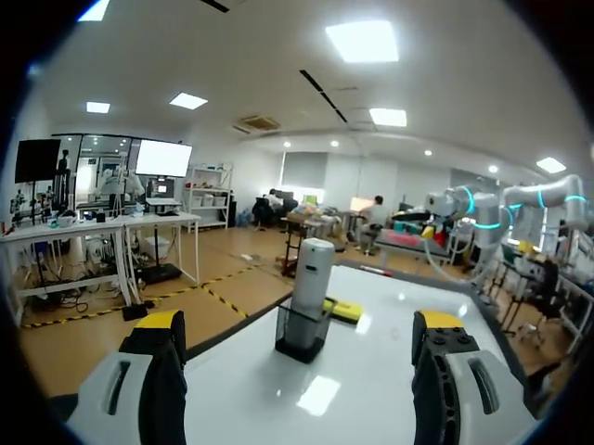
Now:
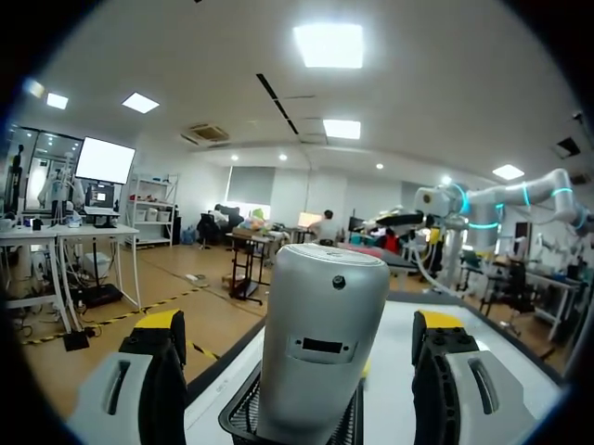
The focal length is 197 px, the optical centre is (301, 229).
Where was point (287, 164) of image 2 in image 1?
[339, 150]
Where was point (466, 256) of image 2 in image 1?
[504, 250]
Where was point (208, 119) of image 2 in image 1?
[257, 111]
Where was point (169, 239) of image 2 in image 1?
[225, 222]
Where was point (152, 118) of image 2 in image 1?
[202, 113]
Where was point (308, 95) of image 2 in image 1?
[352, 87]
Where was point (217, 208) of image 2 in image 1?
[272, 192]
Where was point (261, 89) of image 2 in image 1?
[306, 83]
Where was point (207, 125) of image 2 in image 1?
[257, 116]
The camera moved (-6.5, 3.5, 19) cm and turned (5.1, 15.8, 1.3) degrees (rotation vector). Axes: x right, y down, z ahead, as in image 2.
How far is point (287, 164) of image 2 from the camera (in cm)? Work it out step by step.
In image 1: (339, 150)
Lens distortion: too large to triangulate
Depth: about 505.6 cm
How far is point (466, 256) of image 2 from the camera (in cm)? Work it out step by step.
In image 1: (504, 250)
Lens distortion: too large to triangulate
Depth: about 184.9 cm
